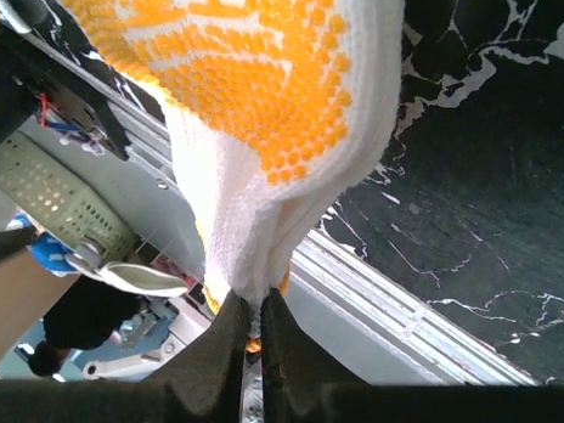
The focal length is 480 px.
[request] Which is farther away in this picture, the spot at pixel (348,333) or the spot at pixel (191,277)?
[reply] The spot at pixel (191,277)
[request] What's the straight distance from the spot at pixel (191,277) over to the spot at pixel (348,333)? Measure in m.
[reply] Roughly 0.454 metres
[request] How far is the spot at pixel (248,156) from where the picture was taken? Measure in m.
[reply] Roughly 0.120 metres
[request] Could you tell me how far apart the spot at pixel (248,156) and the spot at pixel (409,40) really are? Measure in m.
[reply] Roughly 0.046 metres
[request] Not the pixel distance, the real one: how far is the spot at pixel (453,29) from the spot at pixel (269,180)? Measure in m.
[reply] Roughly 0.047 metres
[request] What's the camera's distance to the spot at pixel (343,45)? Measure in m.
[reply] Roughly 0.080 metres
